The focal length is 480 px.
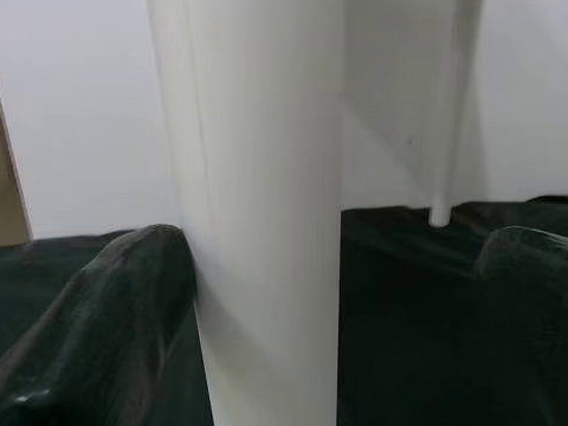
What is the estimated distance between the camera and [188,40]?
0.079 metres

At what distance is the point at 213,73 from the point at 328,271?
0.144ft

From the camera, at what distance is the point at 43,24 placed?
0.510m

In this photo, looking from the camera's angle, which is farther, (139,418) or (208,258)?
(208,258)

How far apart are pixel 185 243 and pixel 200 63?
0.110ft

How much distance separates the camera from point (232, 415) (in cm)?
11.0

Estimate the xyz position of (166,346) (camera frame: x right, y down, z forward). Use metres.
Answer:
(-0.020, 0.023, 0.082)

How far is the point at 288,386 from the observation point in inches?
3.98

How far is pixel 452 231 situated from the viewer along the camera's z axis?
64.3cm

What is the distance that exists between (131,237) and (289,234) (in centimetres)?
2.8

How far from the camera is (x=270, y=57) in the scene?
76 mm

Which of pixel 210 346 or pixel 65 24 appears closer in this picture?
pixel 210 346

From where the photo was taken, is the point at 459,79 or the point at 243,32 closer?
the point at 243,32

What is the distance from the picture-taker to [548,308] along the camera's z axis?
74 mm

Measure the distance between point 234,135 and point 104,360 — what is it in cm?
4.1

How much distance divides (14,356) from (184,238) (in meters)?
0.040

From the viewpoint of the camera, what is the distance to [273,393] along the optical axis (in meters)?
0.102

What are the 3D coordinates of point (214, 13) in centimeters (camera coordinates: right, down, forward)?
(-1.1, -3.1, 7.5)

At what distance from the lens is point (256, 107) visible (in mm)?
79

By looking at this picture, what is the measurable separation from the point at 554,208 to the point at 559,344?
724 millimetres

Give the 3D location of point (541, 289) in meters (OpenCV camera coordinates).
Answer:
(0.042, 0.012, 0.075)

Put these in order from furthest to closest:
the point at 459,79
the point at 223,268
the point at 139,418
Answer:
the point at 459,79 > the point at 223,268 > the point at 139,418

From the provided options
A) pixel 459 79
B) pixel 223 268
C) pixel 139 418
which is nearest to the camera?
pixel 139 418
